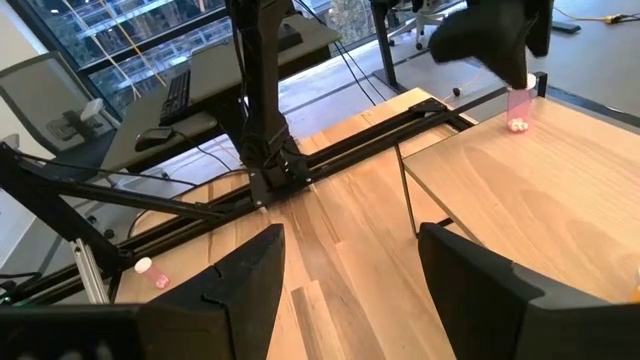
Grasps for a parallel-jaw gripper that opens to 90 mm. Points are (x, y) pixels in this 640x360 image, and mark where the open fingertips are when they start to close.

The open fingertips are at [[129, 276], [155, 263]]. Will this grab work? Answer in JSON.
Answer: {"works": false, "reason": "slips"}

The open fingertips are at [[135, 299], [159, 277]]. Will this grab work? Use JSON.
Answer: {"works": false, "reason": "finger_hits_object"}

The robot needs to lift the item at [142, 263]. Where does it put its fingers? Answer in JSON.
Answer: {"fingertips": [[142, 285], [164, 263]]}

